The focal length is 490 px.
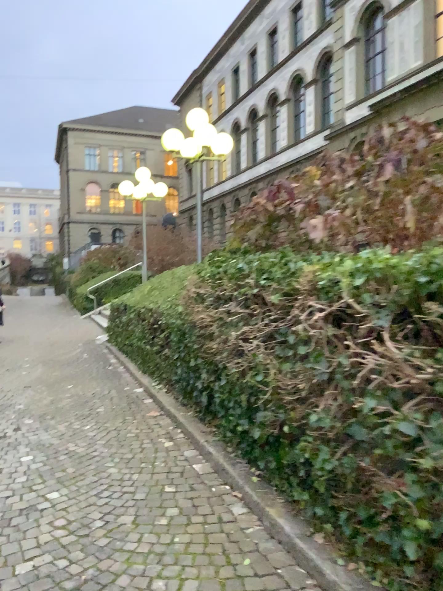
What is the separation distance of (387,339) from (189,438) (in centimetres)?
239

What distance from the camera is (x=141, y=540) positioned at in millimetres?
2672

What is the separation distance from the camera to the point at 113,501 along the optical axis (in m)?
3.13

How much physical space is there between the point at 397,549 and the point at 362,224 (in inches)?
91.1

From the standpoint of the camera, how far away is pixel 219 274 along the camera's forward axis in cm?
420

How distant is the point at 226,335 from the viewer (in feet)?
13.1

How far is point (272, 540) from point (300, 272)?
1.52 m

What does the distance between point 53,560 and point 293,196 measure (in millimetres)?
2908

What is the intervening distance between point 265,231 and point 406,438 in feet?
8.83

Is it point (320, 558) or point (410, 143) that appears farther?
point (410, 143)

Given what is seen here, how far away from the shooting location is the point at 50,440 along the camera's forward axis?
14.1ft

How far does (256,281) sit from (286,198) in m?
0.78

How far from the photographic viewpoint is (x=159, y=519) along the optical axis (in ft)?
9.48

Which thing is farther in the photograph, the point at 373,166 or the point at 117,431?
the point at 117,431

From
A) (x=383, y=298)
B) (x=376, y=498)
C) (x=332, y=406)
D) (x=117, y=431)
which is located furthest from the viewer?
(x=117, y=431)

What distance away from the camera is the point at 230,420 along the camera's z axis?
3676 mm

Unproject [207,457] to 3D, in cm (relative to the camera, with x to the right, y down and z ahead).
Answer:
(-10, 129, 374)

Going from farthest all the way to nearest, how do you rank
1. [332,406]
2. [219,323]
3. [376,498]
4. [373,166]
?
[219,323], [373,166], [332,406], [376,498]

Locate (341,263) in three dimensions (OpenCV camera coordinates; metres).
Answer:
(0.65, -0.14, 2.62)

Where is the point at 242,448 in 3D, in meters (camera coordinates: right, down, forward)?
(0.16, 1.15, 3.54)

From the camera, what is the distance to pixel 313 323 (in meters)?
2.61

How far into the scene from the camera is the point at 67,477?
3.52 metres

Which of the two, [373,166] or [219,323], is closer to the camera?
[373,166]
